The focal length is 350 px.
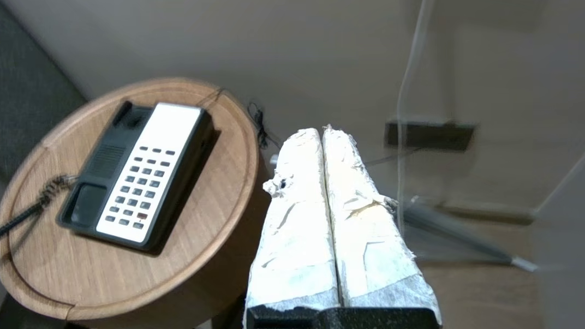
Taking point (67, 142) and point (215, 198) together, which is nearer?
point (215, 198)

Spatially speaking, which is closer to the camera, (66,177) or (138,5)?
(66,177)

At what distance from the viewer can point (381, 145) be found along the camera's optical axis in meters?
0.835

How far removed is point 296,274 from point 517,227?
1.082 metres

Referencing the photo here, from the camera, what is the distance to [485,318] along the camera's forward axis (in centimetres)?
86.7

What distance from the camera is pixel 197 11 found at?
0.625 m

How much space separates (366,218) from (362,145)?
78.3 cm

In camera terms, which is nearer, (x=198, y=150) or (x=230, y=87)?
(x=198, y=150)

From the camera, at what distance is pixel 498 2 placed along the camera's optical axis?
20.30 inches

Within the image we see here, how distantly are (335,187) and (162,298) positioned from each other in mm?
393

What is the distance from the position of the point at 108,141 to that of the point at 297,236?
50.7 centimetres

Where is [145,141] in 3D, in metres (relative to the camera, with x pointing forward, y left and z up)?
(0.498, 0.206, 0.032)

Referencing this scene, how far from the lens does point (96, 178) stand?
1.587ft

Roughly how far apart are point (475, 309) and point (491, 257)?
137mm

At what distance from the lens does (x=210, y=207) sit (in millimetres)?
476

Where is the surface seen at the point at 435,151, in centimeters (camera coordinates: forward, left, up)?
(81.1, -32.2, 2.8)

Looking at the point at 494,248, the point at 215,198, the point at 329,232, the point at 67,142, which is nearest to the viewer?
the point at 329,232

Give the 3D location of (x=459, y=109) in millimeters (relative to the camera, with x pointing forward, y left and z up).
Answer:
(694, -324, 107)

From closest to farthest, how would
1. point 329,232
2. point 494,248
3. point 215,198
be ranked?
1. point 329,232
2. point 215,198
3. point 494,248

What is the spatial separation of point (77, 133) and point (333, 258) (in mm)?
642

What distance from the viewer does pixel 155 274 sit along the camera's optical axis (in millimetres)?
436

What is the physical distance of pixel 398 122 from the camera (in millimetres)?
755

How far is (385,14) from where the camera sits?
0.560 meters
